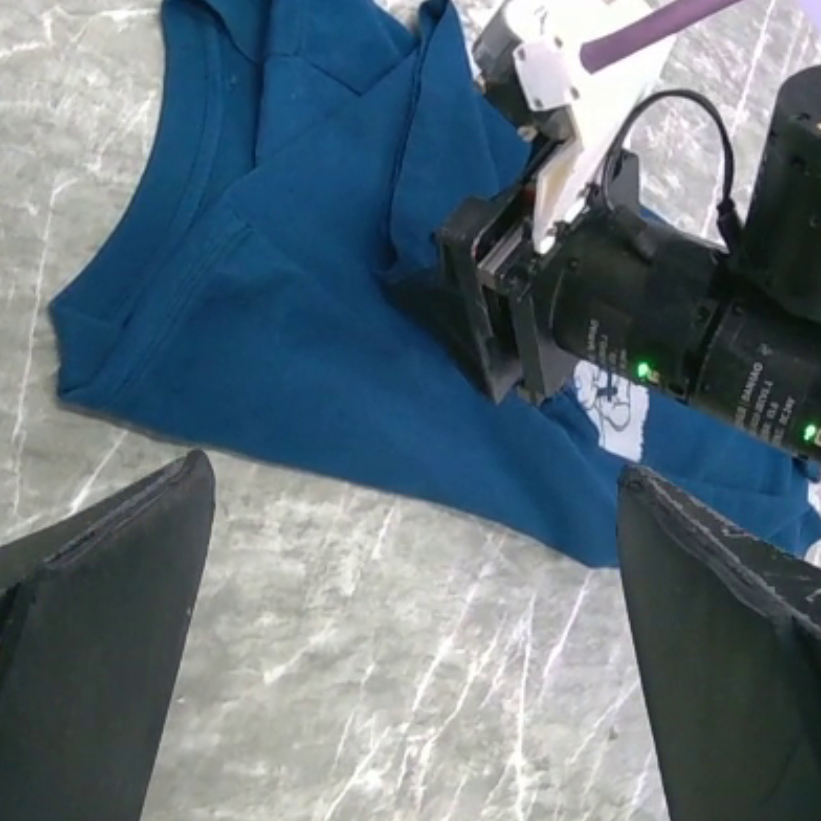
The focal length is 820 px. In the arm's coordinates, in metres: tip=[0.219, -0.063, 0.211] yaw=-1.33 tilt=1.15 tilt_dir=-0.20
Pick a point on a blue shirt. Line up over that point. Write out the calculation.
Blue shirt: at (231, 323)
Spot straight below the gripper: (49, 466)
Offset right in the picture ≈ 0.067 m
Offset up in the picture ≈ 0.060 m
Picture right, in the arm's axes = (cos(yaw), sin(yaw)) = (cos(-1.33), sin(-1.33)) = (0.238, -0.971)
Picture up, in the arm's axes = (-sin(yaw), cos(yaw)) = (0.971, 0.238)
Move = offset right × picture right + offset up × picture up = 0.067 × (0.238, -0.971) + 0.060 × (0.971, 0.238) = (0.074, -0.051) m
Goal = tip + move = (0.219, -0.063) + (0.074, -0.051) = (0.293, -0.114) m
Length of the move = √(0.074² + (-0.051)²) = 0.090 m
Lined up before the move (within 0.02 m)? 0.090 ≥ 0.02, so no
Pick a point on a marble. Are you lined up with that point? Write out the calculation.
Marble: at (409, 696)
Spot straight below the gripper: (49, 466)
Offset right in the picture ≈ 0.175 m
Offset up in the picture ≈ -0.113 m
Picture right, in the arm's axes = (cos(yaw), sin(yaw)) = (cos(-1.33), sin(-1.33)) = (0.238, -0.971)
Picture up, in the arm's axes = (-sin(yaw), cos(yaw)) = (0.971, 0.238)
Move = offset right × picture right + offset up × picture up = 0.175 × (0.238, -0.971) + (-0.113) × (0.971, 0.238) = (-0.068, -0.197) m
Goal = tip + move = (0.219, -0.063) + (-0.068, -0.197) = (0.151, -0.260) m
Length of the move = √((-0.068)² + (-0.197)²) = 0.208 m
Lined up (within 0.02 m)? 0.208 ≥ 0.02, so no
